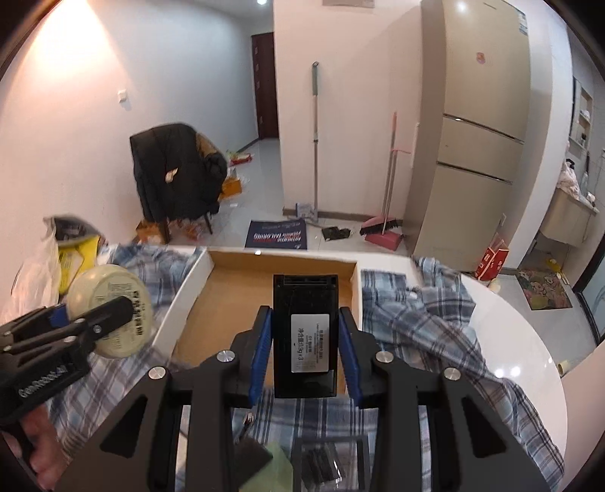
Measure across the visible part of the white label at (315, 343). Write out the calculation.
Actual size ~ 1.9 cm
Opposite edges: (291, 343), (329, 343)
Apparent size = 329 - 291 = 38 px
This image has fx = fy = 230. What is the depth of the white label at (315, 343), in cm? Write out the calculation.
Distance = focal length * actual size / apparent size = 230 * 1.9 / 38 = 11.5 cm
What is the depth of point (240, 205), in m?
2.09
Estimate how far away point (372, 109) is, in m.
1.24
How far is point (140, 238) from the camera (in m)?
1.61
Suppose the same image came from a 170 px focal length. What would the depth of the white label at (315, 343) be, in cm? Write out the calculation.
Distance = focal length * actual size / apparent size = 170 * 1.9 / 38 = 8.5 cm
